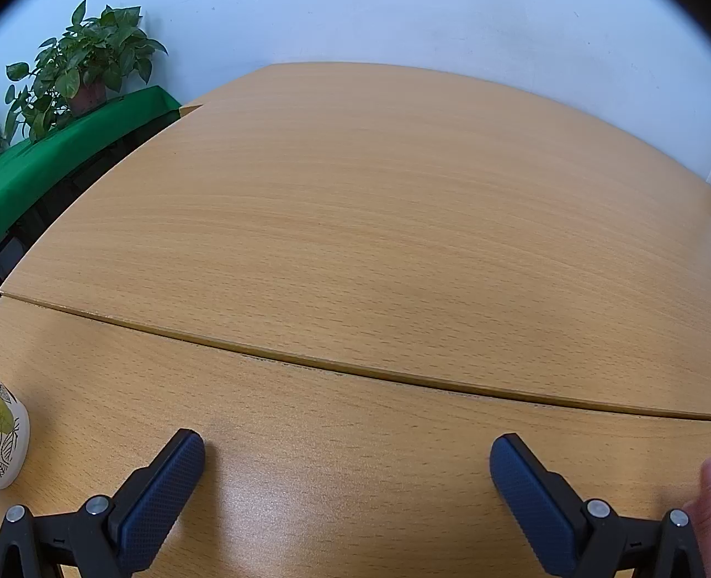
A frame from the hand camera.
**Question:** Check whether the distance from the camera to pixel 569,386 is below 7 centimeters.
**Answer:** nope

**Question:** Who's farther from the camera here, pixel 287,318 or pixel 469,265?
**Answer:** pixel 469,265

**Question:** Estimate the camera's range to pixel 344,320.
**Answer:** around 13.9 centimeters

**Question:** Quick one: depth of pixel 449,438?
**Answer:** around 10.6 centimeters

